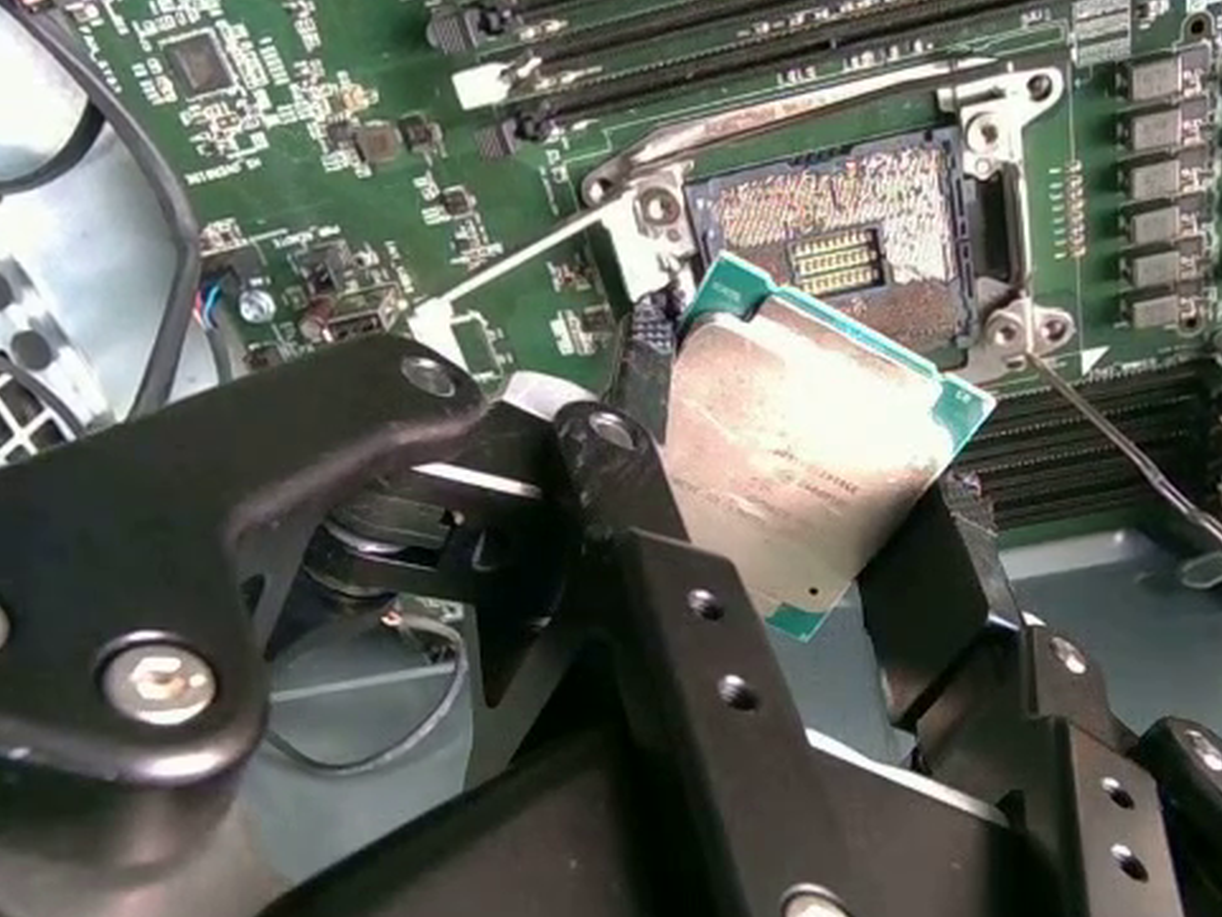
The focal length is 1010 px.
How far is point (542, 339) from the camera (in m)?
0.240
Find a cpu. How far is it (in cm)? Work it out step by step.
Position in the image: (801, 435)
Endpoints: (669, 394), (899, 519)
Size in the image = sqrt((899 - 669)**2 + (519 - 394)**2) = 262 px
Physical size ~ 3.9 cm
Distance = focal length * physical size / size in the image = 1010 * 3.9 / 262 = 15.0 cm
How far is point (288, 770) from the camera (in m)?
0.270
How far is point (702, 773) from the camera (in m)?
0.072
